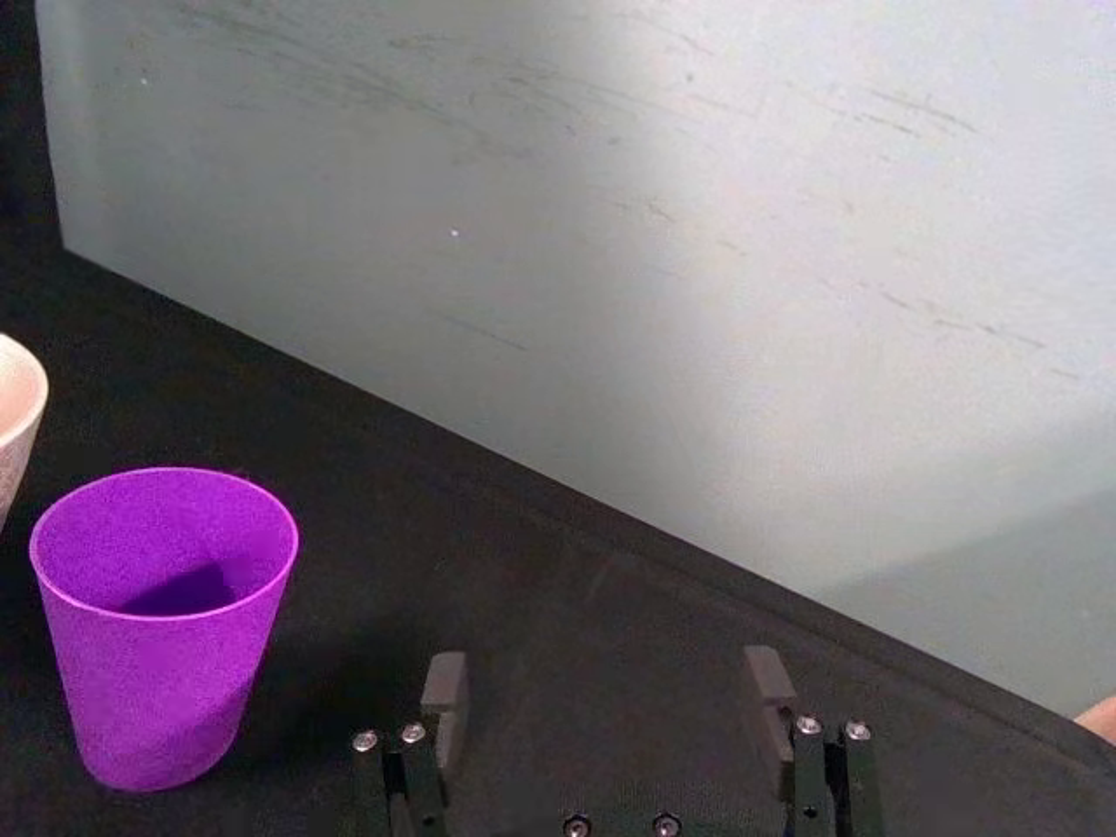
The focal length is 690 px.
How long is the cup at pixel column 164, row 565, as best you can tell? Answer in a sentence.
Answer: From one end to the other, the cup at pixel column 164, row 565 is roughly 9.7 centimeters.
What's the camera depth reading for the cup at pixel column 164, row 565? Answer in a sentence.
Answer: Along the camera's viewing axis, the cup at pixel column 164, row 565 is 22.1 centimeters out.
